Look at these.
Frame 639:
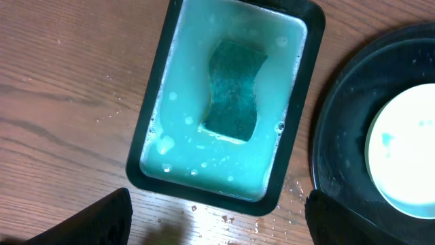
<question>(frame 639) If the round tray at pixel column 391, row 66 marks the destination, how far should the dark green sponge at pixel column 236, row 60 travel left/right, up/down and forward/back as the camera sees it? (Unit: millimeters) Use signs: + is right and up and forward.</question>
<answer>[219, -3, 15]</answer>
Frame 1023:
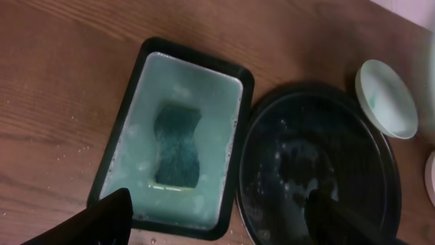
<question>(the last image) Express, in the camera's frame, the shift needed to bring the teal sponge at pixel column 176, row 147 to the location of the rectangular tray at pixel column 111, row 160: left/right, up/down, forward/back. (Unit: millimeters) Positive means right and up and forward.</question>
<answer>[-87, -16, -27]</answer>
